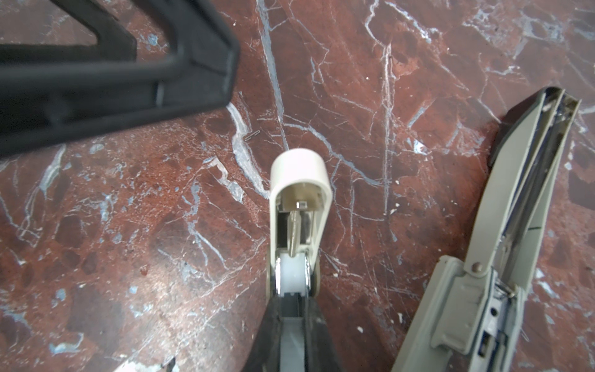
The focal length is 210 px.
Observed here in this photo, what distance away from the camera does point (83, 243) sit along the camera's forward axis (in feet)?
0.405

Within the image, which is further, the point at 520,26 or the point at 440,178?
the point at 520,26

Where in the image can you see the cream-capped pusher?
(299,193)

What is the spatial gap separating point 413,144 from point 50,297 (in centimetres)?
24.5

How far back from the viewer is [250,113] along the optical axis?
0.505 ft

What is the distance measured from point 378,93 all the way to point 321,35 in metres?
0.069

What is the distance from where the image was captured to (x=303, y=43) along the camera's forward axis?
0.175m

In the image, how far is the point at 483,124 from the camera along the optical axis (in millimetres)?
167

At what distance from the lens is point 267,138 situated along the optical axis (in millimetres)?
150

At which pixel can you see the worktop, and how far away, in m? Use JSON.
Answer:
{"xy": [129, 225], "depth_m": 0.128}

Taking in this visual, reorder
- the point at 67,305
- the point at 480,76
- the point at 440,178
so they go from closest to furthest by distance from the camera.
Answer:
the point at 67,305, the point at 440,178, the point at 480,76

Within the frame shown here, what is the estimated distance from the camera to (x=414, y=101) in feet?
0.551

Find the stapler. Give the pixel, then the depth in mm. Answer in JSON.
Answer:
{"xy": [515, 209], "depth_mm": 122}

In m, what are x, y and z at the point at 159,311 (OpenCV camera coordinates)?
(-0.073, 0.065, 0.117)

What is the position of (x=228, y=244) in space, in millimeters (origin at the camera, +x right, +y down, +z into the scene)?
(-38, 33, 129)

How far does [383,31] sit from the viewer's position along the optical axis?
18.5cm

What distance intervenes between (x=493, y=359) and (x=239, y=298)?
13.0 cm

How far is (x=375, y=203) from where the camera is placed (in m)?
0.143

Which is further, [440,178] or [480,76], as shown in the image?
[480,76]

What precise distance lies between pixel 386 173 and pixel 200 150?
131mm
